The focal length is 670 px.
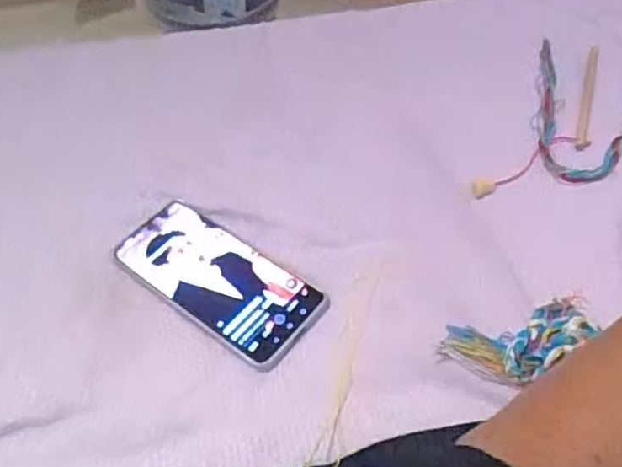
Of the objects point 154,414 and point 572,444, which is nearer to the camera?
point 572,444

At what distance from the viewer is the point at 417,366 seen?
46.3 cm

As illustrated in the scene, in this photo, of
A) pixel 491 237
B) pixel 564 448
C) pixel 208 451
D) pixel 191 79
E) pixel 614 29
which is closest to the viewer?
pixel 564 448

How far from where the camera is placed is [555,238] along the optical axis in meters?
0.540

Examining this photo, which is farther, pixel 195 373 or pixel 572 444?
pixel 195 373

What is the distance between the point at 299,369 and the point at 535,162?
28.0cm

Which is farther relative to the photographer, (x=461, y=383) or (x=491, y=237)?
(x=491, y=237)

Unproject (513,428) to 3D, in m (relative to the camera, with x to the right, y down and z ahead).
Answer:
(0.081, 0.077, 0.266)

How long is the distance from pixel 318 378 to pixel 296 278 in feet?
0.267

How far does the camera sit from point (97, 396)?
1.471 ft

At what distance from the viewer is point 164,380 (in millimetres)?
456

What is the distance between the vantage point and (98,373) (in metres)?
0.460

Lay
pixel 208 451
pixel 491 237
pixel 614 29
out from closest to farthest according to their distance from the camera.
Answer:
pixel 208 451 < pixel 491 237 < pixel 614 29

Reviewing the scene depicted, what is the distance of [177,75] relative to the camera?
77.3cm

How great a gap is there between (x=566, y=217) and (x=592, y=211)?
0.022m

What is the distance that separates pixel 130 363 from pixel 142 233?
0.117 m

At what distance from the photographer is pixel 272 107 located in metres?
0.771

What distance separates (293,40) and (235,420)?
0.453 m

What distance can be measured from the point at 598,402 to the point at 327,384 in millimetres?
209

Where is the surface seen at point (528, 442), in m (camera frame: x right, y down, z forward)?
(0.085, 0.081, 0.260)

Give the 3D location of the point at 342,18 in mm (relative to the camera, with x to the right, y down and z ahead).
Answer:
(36, -239, 743)

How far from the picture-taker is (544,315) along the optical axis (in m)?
0.479

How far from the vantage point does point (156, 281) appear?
51.0 centimetres
